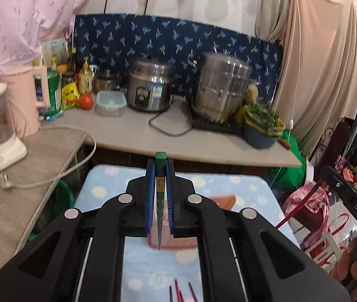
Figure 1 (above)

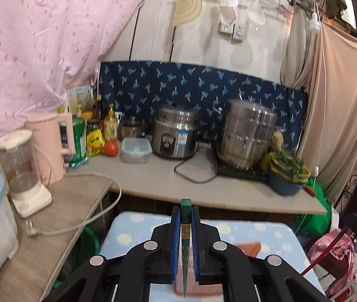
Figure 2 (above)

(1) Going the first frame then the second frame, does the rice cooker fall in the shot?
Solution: yes
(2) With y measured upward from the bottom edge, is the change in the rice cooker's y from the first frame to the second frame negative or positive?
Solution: negative
